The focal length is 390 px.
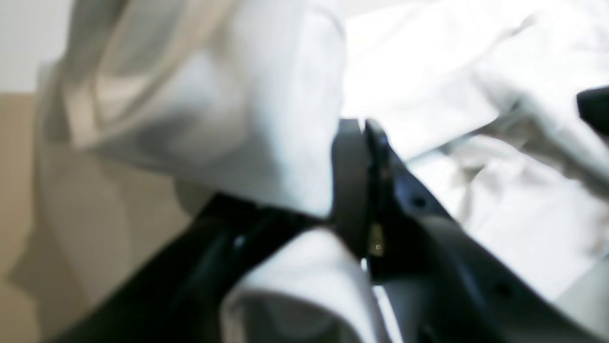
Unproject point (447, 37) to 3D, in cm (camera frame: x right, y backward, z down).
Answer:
(10.5, -28.1, -9.9)

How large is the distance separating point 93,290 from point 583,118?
1.137 feet

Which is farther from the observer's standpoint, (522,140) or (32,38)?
(522,140)

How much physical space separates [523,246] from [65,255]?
0.28 meters

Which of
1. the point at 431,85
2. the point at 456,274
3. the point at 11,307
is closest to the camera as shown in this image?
the point at 456,274

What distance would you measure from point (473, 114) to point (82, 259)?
247 millimetres

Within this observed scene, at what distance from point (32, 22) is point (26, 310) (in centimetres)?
13.9

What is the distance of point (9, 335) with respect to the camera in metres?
0.17

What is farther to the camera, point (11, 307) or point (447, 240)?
point (11, 307)

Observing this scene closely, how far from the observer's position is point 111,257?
0.18 m

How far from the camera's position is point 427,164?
0.26 metres

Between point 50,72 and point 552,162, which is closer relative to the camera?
point 50,72

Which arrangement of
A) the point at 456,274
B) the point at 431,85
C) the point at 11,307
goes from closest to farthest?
the point at 456,274 < the point at 11,307 < the point at 431,85

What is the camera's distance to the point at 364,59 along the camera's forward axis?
0.26 metres

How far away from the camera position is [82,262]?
18.5 centimetres

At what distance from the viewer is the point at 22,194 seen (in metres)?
0.18

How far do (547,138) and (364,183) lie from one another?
0.854 ft

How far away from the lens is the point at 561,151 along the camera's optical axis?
0.970 feet

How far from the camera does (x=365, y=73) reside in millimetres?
256

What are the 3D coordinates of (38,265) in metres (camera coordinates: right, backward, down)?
(-0.117, -0.182, 0.041)

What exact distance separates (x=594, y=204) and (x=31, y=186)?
0.38 metres

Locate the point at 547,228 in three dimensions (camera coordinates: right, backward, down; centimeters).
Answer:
(18.2, -28.3, 4.2)

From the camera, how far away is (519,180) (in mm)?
278
